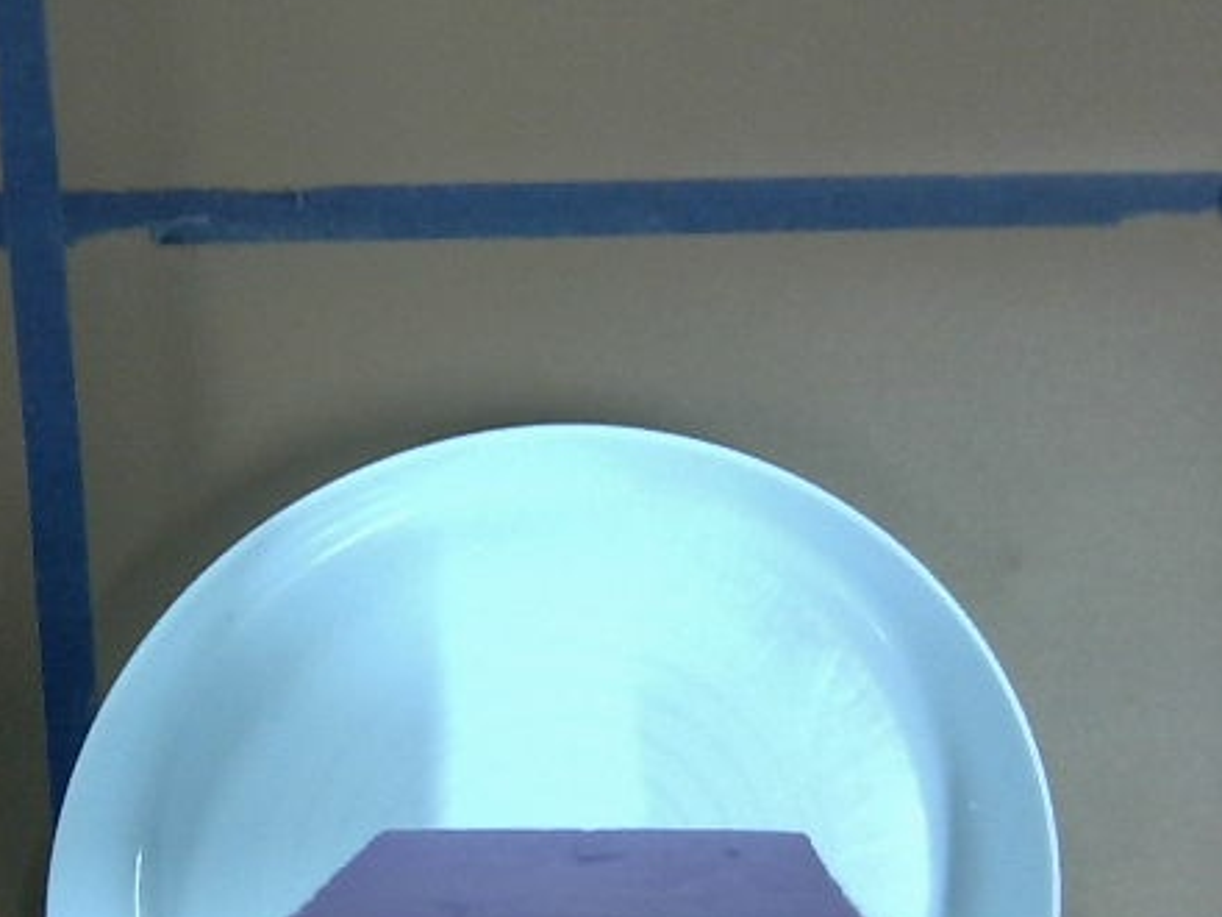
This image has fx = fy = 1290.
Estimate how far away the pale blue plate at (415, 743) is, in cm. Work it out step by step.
Actual span: about 18.1 cm
Edges: (66, 806), (1042, 768)
Span in pixels = sqrt((1042 - 66)^2 + (806 - 768)^2) = 977 px
Depth = focal length * actual span / span in pixels = 1290 * 18.1 / 977 = 23.9 cm
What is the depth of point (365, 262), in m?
0.234
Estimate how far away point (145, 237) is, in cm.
23.0
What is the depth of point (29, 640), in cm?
23.8
